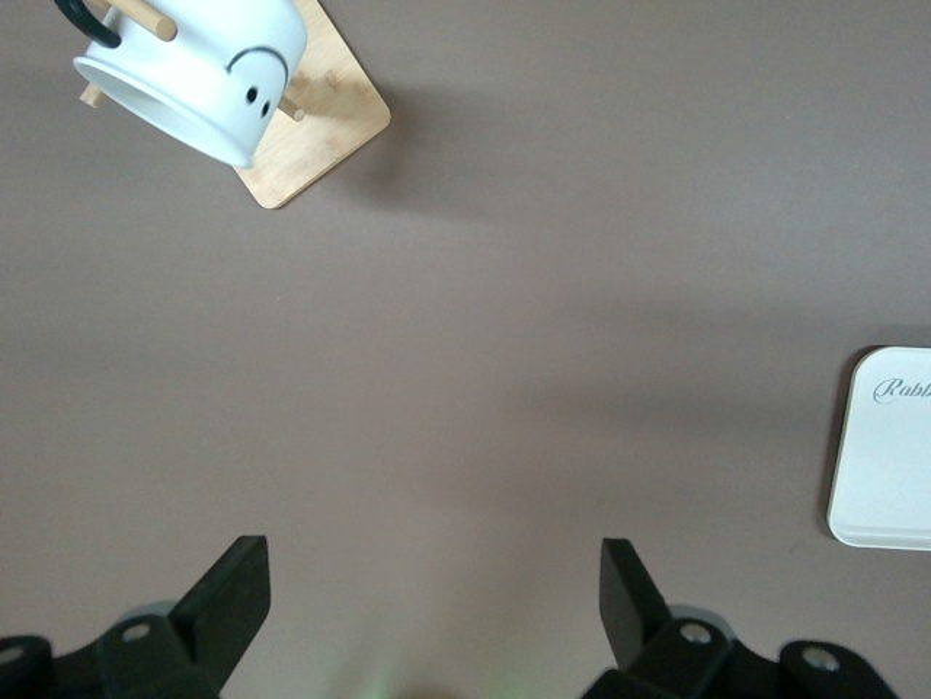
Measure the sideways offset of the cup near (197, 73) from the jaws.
0.122 metres to the left.
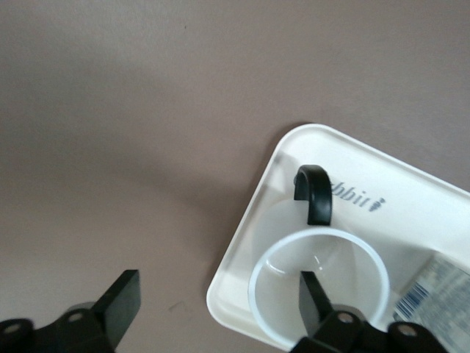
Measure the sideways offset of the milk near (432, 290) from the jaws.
0.185 metres to the right.
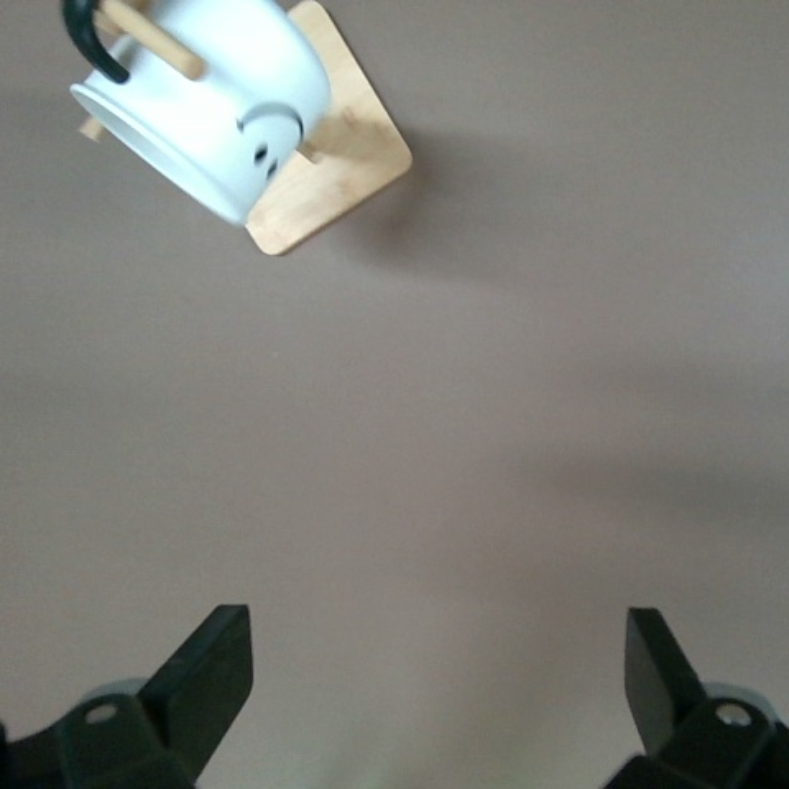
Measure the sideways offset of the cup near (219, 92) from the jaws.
0.104 metres to the left.
